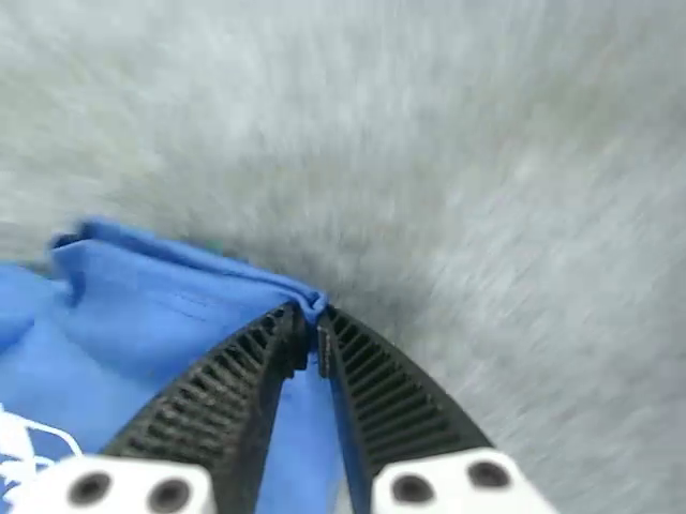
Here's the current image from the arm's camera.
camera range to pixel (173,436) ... 86 mm
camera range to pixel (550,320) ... 197 mm
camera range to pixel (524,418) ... 211 mm
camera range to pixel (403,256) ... 198 mm
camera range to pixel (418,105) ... 181 mm
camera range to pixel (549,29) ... 167 mm
